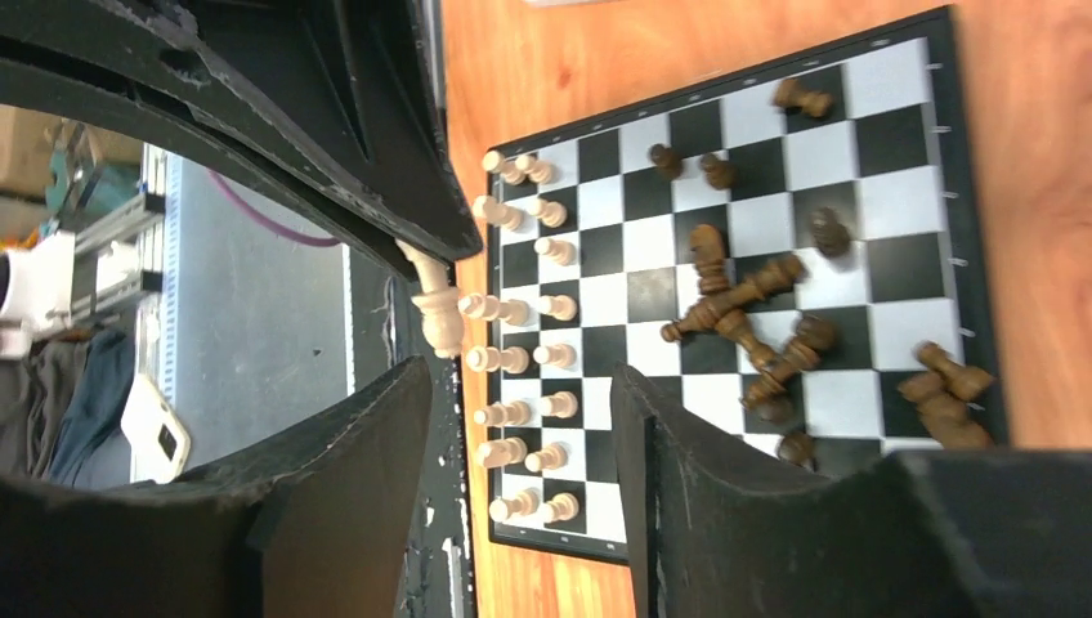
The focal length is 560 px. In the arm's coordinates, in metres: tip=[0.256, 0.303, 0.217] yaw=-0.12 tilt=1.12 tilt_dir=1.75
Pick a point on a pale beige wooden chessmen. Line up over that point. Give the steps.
Pale beige wooden chessmen: at (438, 299)
Where the gripper would land: (705, 383)
Gap right in the picture: about -0.025 m
Gap up in the picture: about 0.021 m
Picture right, in the arm's axes = (cos(yaw), sin(yaw)) = (cos(-0.12), sin(-0.12)) = (0.993, -0.120)
Picture up, in the arm's axes = (-sin(yaw), cos(yaw)) = (0.120, 0.993)
Move = gap right * picture right + gap up * picture up = -0.025 * (0.993, -0.120) + 0.021 * (0.120, 0.993) = (-0.022, 0.024) m
Target = tip + move = (0.256, 0.303) + (-0.022, 0.024) = (0.234, 0.327) m
Length of the move = sqrt((-0.022)^2 + 0.024^2) = 0.033 m
Lined up to begin with (within 0.02 m)? 0.033 >= 0.02, so no
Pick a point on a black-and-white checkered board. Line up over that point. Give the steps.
Black-and-white checkered board: at (873, 161)
Where the gripper would land: (705, 383)
Gap right in the picture: about 0.090 m
Gap up in the picture: about 0.107 m
Picture right, in the arm's axes = (cos(yaw), sin(yaw)) = (cos(-0.12), sin(-0.12)) = (0.993, -0.120)
Picture up, in the arm's axes = (-sin(yaw), cos(yaw)) = (0.120, 0.993)
Move = gap right * picture right + gap up * picture up = 0.090 * (0.993, -0.120) + 0.107 * (0.120, 0.993) = (0.102, 0.095) m
Target = tip + move = (0.256, 0.303) + (0.102, 0.095) = (0.358, 0.398) m
Length of the move = sqrt(0.102^2 + 0.095^2) = 0.139 m
Lined up to begin with (within 0.02 m)? 0.139 >= 0.02, so no
